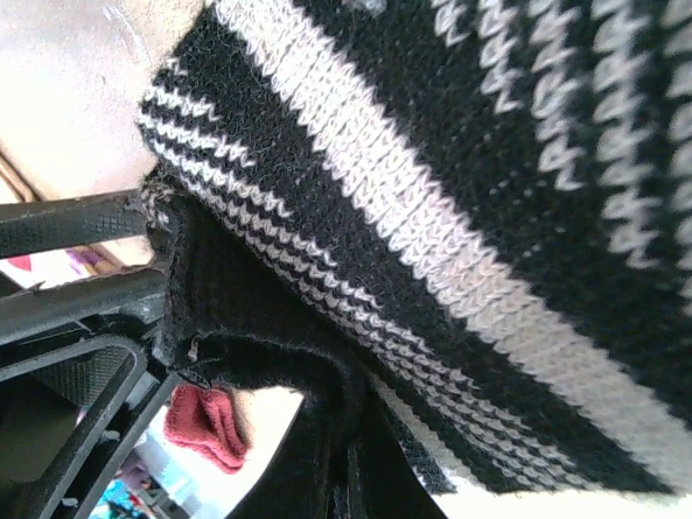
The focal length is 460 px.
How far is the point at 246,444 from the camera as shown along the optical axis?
0.22m

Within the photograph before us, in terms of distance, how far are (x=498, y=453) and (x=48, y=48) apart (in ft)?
0.47

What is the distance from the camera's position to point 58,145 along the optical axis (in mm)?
161

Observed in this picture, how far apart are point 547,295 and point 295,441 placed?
3.8 centimetres

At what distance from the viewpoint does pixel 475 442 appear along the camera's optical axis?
0.07 m

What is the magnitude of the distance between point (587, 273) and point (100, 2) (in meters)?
0.10

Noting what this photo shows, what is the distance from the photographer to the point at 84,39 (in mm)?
105

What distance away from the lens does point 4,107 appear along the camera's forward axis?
182 mm

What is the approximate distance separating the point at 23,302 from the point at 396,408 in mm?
69

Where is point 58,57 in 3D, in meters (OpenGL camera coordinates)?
(-0.077, 0.054, -0.120)

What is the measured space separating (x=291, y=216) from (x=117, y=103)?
7.8cm

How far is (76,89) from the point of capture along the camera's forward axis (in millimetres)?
124

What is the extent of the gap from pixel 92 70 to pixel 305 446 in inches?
4.12

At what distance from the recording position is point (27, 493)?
0.10 meters

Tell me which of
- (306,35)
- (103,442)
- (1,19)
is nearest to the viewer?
(306,35)

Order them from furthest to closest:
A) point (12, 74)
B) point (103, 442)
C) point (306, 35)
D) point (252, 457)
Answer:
point (252, 457) > point (12, 74) > point (103, 442) > point (306, 35)

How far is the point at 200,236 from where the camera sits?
7.3cm

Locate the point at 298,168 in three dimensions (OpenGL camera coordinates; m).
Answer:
(-0.006, 0.012, -0.059)

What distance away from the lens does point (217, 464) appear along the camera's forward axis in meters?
0.20

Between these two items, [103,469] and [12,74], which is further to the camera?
[12,74]

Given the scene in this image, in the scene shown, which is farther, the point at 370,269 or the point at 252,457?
the point at 252,457

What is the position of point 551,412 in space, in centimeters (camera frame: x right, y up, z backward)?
(2.6, -1.9, -5.9)

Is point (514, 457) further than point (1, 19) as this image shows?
No
